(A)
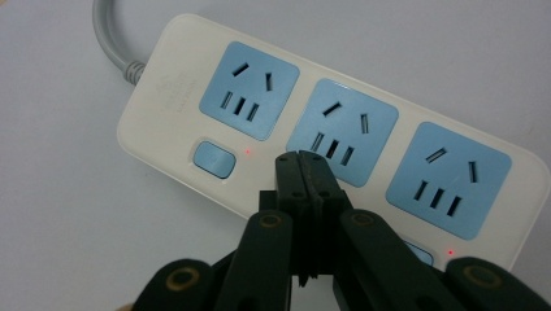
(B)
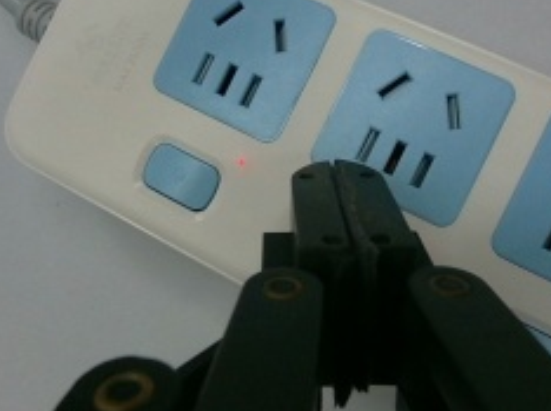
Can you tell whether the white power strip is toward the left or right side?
Left
